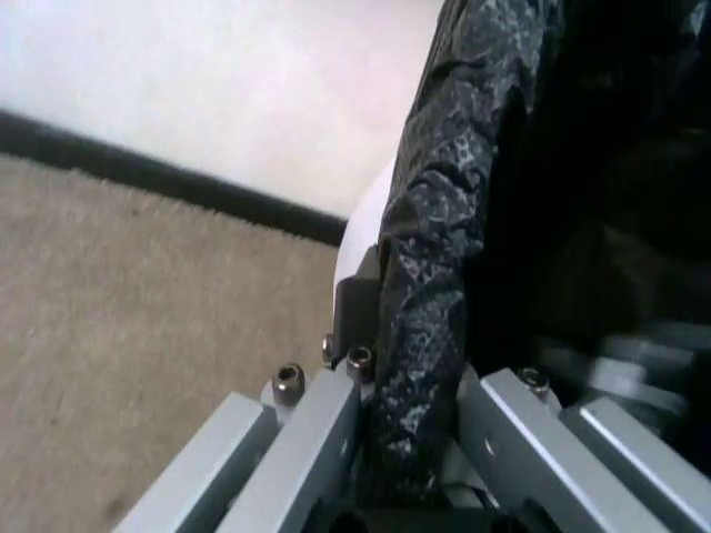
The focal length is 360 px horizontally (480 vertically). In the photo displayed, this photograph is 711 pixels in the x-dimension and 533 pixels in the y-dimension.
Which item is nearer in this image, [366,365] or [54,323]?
[366,365]

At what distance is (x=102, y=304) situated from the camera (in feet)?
1.423

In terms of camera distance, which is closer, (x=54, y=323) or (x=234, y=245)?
(x=54, y=323)

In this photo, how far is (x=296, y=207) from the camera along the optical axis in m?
0.583

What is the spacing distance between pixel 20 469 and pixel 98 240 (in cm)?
20.8

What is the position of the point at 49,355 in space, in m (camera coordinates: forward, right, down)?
(0.388, -0.335, 0.074)

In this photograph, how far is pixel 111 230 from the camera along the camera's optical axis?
472 mm

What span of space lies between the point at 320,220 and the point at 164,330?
0.268m

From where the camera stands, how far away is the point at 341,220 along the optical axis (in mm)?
617

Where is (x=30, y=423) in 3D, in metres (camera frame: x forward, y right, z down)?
(0.358, -0.328, 0.119)

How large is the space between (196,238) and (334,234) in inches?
8.85

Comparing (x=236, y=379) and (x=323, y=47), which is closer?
(x=323, y=47)

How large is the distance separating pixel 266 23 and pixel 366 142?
0.585 feet

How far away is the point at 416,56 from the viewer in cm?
42.4

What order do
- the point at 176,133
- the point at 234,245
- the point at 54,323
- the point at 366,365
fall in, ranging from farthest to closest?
the point at 234,245 → the point at 176,133 → the point at 54,323 → the point at 366,365

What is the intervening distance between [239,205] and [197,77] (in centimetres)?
17.2

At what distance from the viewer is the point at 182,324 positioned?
1.541 feet

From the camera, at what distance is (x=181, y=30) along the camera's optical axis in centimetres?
37.6

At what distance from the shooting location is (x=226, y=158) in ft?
1.637

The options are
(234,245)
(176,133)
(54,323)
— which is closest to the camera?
(54,323)

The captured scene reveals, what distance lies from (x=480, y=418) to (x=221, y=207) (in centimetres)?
53.4

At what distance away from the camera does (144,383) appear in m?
0.421

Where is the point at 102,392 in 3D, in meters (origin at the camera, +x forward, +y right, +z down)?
(0.398, -0.283, 0.106)
